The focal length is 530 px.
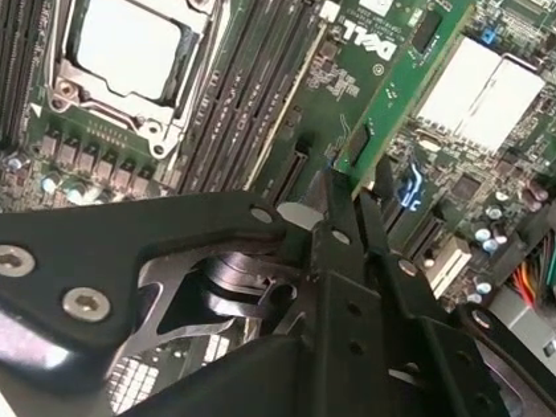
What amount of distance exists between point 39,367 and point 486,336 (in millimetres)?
90

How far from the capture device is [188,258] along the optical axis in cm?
10.1

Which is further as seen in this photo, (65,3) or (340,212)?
(65,3)

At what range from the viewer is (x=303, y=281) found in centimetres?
11.1

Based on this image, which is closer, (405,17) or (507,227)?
(405,17)

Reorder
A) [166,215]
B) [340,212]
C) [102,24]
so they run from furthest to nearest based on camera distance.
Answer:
1. [102,24]
2. [340,212]
3. [166,215]

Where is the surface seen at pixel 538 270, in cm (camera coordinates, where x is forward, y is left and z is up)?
(25.6, -13.1, -3.1)

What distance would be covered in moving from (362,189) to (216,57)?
126 millimetres

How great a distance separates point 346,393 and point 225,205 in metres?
0.054

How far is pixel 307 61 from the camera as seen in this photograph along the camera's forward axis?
249 millimetres

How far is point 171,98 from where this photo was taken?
26.5 centimetres

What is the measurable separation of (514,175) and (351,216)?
163 mm

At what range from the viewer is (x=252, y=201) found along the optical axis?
0.123 m

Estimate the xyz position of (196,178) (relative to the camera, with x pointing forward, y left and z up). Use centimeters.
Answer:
(28.8, 4.4, 1.6)

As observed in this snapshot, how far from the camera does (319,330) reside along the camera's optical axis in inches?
3.40

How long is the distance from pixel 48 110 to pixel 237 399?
9.78 inches

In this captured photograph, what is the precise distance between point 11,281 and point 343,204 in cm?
9.3

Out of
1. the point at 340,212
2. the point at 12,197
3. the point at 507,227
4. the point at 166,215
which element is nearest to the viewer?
the point at 166,215

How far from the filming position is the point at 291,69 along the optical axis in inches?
9.93

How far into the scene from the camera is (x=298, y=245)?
0.414ft

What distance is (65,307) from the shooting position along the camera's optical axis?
73 millimetres

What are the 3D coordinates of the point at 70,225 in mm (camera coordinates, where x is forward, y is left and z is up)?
(88, 34, -3)

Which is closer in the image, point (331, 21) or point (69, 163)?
point (331, 21)
